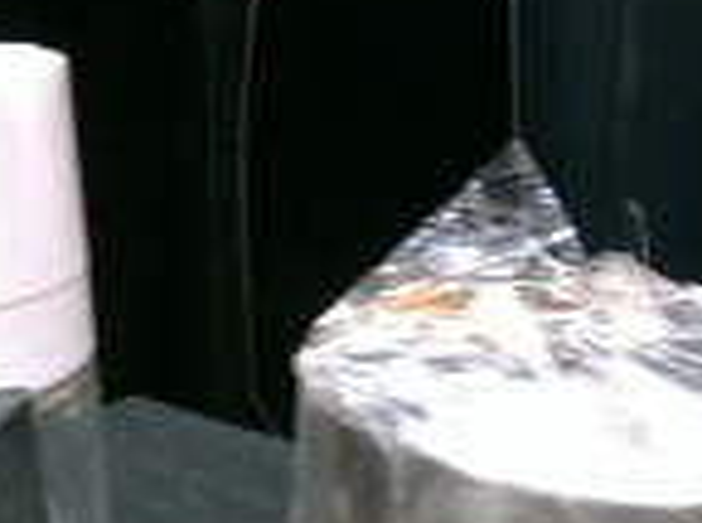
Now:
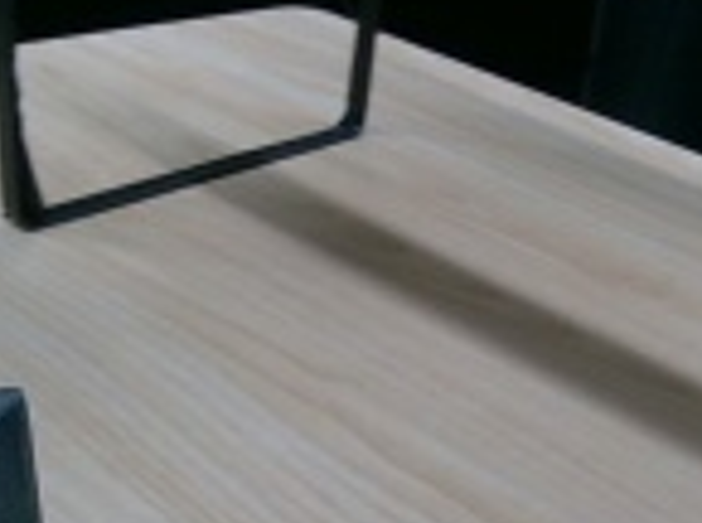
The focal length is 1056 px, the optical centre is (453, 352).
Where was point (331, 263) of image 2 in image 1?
out of view
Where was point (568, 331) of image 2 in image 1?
out of view
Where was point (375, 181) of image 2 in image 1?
out of view
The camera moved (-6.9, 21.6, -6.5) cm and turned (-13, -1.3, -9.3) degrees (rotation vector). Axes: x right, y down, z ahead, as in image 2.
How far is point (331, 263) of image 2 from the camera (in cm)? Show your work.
In image 1: out of view, so can't triangulate
Estimated depth ≈ 42.1 cm
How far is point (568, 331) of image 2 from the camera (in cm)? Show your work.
In image 1: out of view, so can't triangulate
Estimated depth ≈ 40.2 cm
